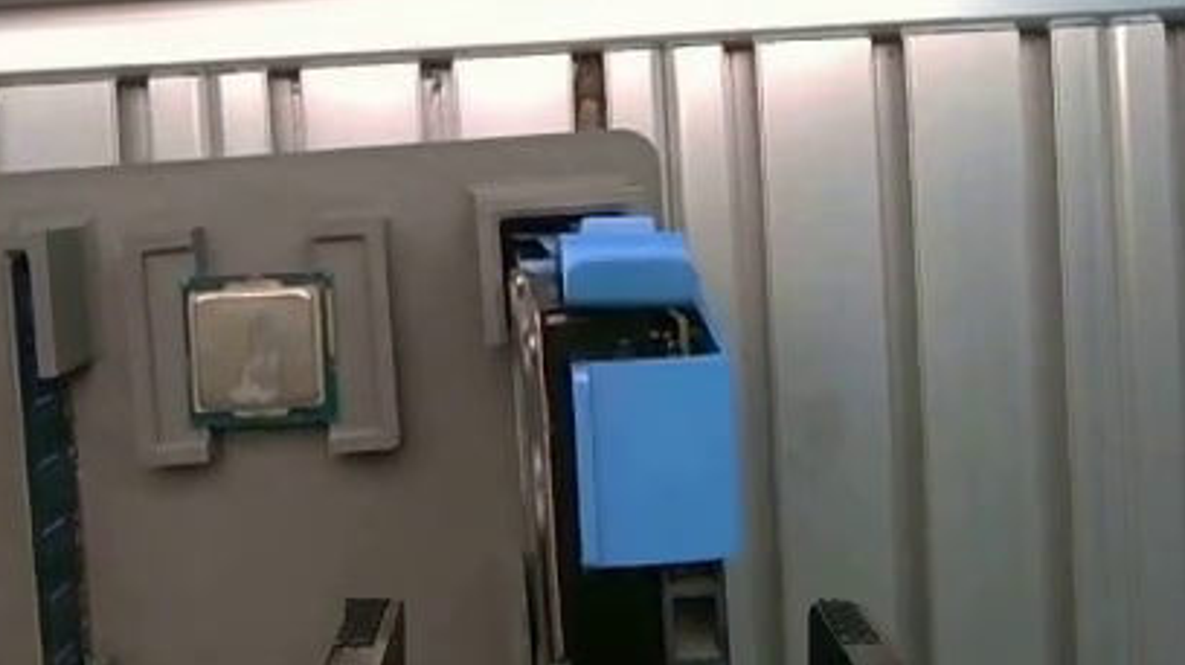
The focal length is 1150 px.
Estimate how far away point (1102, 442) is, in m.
0.31
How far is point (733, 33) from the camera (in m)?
0.30
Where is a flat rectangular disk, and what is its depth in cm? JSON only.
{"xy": [646, 445], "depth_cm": 14.3}
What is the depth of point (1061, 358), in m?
0.31
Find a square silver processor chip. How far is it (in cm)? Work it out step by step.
Location: (259, 349)
Edges: (256, 277), (264, 425)
Size in pixels = √((264 − 256)² + (425 − 277)²) = 148 px
Physical size ≈ 3.7 cm
Depth = focal length × physical size ÷ size in pixels = 1150 × 3.7 ÷ 148 = 28.8 cm
